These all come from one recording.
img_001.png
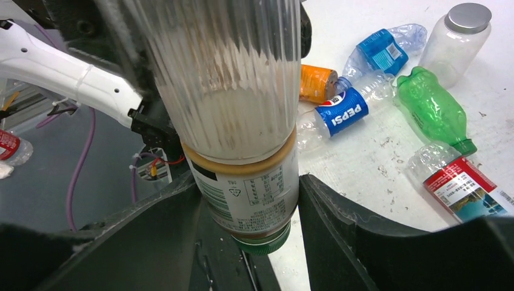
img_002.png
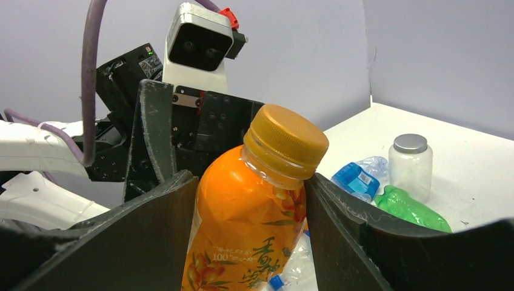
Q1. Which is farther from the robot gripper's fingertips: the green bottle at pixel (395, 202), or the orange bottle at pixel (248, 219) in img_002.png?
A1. The green bottle.

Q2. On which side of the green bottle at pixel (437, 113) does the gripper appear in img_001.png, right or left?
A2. Left.

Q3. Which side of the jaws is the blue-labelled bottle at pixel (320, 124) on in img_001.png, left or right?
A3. Right.

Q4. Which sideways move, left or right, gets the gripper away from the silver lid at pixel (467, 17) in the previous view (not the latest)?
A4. Left.

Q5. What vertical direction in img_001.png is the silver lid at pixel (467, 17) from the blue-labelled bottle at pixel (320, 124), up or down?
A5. Up.

